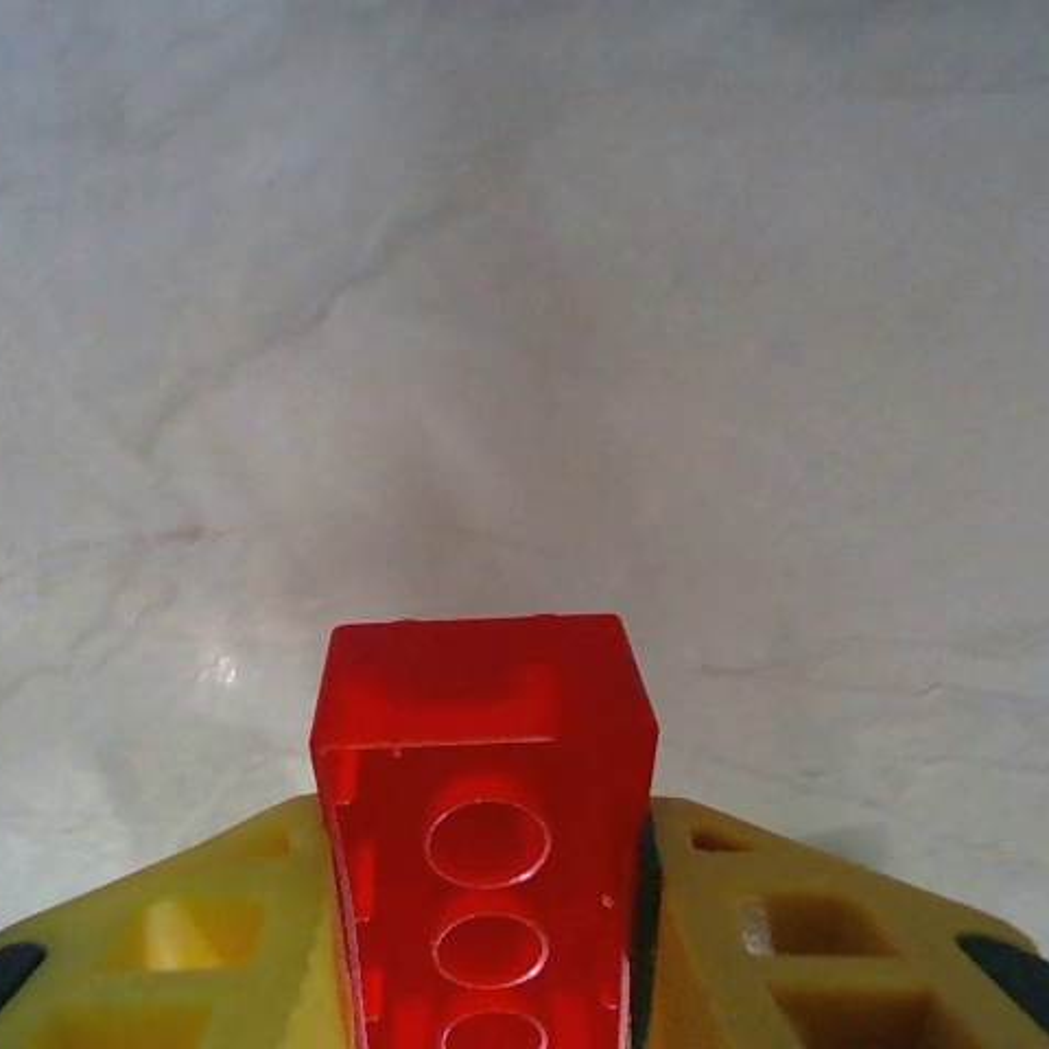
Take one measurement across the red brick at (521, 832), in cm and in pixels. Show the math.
Physical size ≈ 2.9 cm
Edges: (331, 832), (641, 832)
Size in the image = 641 − 331 = 310 px
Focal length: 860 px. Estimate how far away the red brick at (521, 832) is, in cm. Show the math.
Depth = focal length × physical size ÷ size in the image = 860 × 2.9 ÷ 310 = 8.0 cm
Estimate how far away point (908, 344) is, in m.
0.14
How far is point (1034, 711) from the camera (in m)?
0.17
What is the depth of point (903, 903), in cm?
6.7
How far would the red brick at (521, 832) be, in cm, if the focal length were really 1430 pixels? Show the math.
Depth = focal length × physical size ÷ size in the image = 1430 × 2.9 ÷ 310 = 13.4 cm
